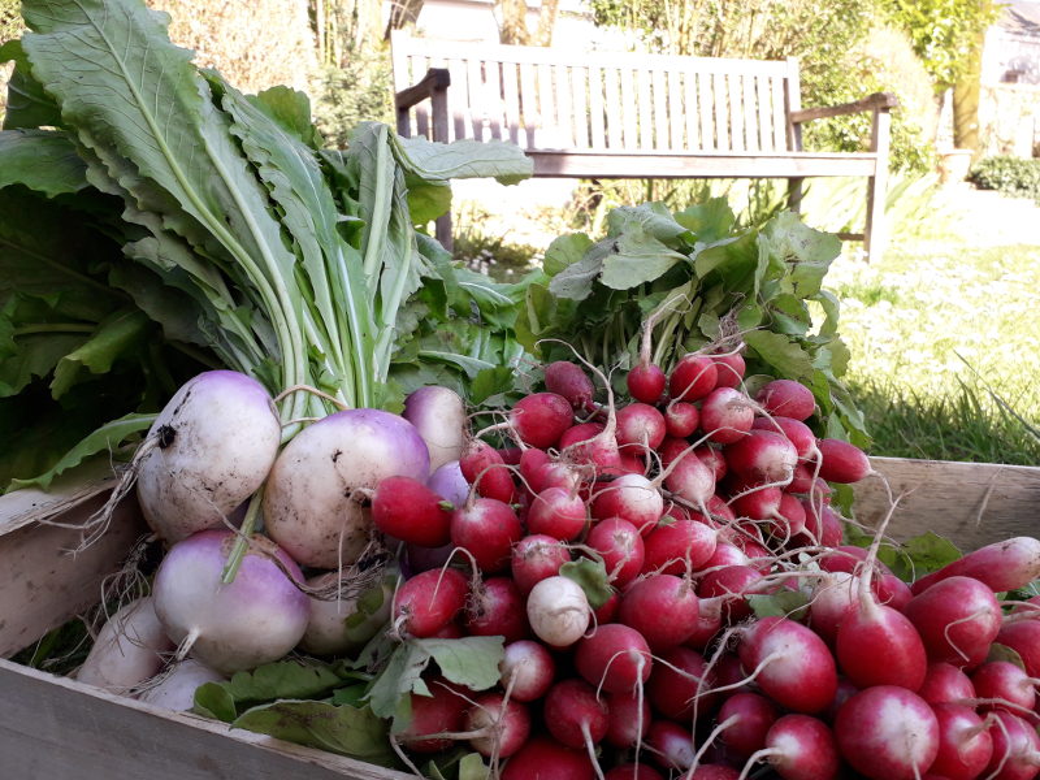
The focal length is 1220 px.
gripper opening for the wooden slat located at (596, 109) (meters)	0.04
the wooden bench located at (633, 117) end-to-end length (meters)	1.52
distance camera to the wooden slat located at (596, 109) (meters)	3.75
